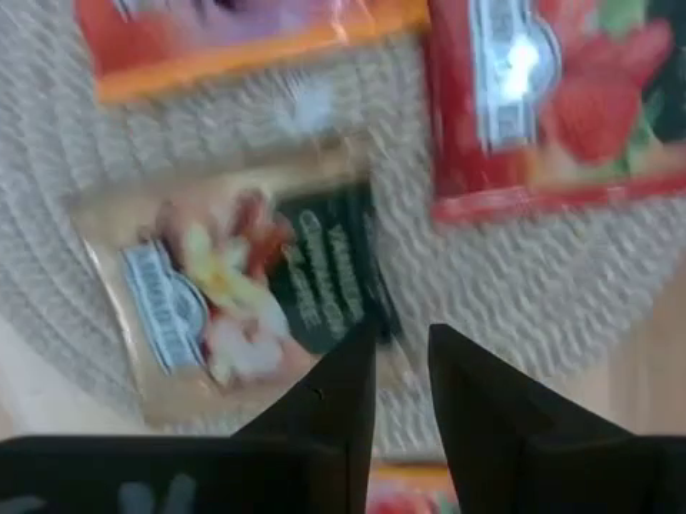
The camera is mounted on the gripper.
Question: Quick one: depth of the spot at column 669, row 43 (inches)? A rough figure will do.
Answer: Around 4 in.

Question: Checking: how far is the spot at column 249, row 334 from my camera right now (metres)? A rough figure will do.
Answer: About 0.12 m from the camera.

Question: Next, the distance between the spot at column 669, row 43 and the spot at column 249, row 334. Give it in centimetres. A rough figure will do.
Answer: About 12 cm apart.

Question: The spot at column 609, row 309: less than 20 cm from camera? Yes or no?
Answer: yes

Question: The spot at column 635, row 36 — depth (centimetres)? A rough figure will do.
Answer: 10 cm, roughly.

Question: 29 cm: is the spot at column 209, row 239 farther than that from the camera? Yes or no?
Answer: no

